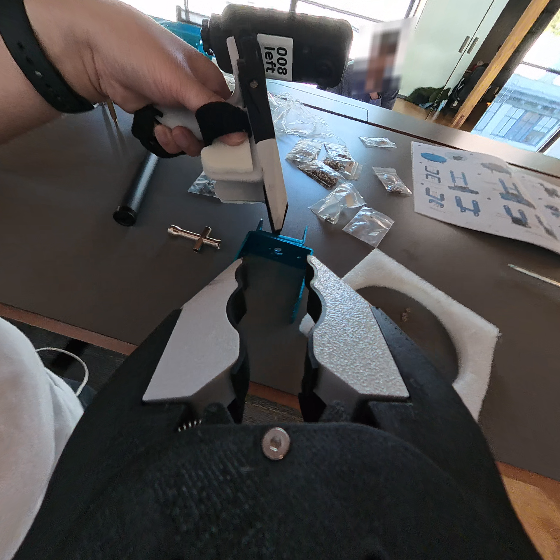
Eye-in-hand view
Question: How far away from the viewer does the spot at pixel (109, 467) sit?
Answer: 5.0 cm

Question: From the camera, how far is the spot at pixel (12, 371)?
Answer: 13.6 cm

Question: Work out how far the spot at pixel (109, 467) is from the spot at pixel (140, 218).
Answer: 21.5 cm

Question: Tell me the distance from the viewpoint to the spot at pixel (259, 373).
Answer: 15.1 cm

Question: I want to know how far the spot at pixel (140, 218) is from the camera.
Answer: 21.8 cm

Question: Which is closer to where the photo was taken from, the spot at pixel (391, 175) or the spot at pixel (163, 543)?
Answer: the spot at pixel (163, 543)

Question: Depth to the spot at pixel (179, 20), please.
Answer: 199.3 cm

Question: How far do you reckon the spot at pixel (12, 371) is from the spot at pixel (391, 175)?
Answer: 45.2 cm

